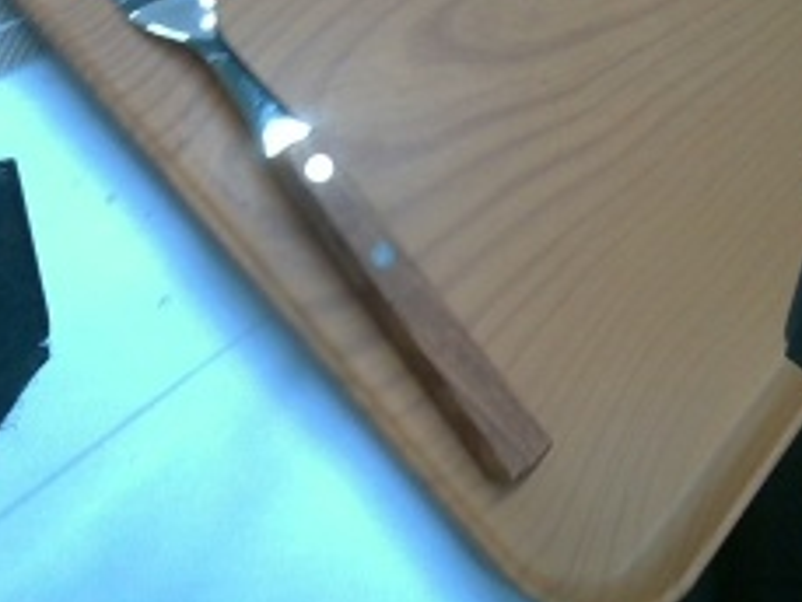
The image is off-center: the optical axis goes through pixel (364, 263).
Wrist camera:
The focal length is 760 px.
Give the 3D coordinates of the brown wooden handle relative to the camera origin, in cm, with the axis convention x right, y down, z forward.
3.4, 4.2, 18.8
